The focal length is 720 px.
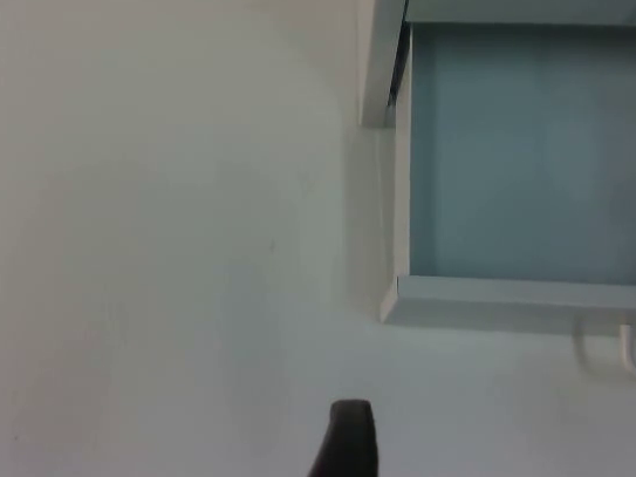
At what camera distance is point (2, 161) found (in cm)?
45.6

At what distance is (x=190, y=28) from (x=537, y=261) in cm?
28.1

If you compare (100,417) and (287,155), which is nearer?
(100,417)

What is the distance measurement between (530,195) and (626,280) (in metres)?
0.072

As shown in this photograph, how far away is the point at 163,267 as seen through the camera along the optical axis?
42.7cm

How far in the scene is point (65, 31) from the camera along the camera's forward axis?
19.65 inches

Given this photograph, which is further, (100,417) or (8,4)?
(8,4)

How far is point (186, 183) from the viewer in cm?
45.1

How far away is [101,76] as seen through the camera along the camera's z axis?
0.484m

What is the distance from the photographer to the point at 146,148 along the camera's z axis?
0.461 m

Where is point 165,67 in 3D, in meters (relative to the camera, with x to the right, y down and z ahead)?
(-0.103, -0.115, 0.488)

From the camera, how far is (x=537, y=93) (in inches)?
17.38

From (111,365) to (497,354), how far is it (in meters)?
0.217

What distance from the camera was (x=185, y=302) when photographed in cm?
41.8

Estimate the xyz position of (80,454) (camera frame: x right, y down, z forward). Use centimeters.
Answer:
(-12.6, 11.5, 38.2)

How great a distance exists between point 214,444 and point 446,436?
125mm

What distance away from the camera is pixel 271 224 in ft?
1.444

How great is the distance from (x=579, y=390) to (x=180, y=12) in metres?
0.358

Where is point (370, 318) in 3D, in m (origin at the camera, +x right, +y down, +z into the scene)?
(0.031, 0.046, 0.416)

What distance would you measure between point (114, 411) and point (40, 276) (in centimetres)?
9.5

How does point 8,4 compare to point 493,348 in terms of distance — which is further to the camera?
point 8,4
